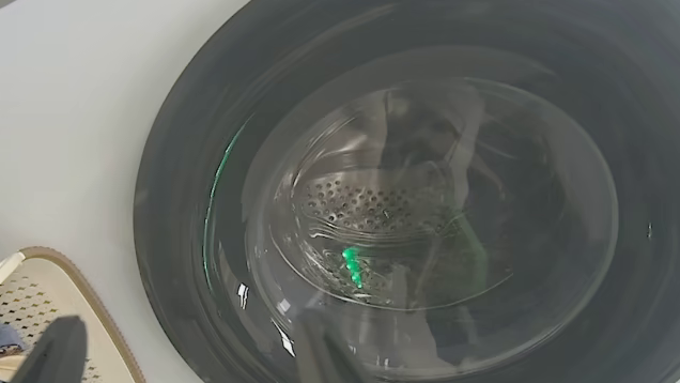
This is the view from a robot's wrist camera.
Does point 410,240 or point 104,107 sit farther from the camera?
point 410,240

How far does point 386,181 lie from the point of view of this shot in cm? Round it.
approximately 50 centimeters

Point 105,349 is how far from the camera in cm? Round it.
approximately 53 centimeters

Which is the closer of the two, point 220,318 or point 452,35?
point 452,35

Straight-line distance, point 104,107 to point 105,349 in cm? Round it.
approximately 27 centimeters

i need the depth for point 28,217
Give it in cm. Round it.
approximately 46 centimeters

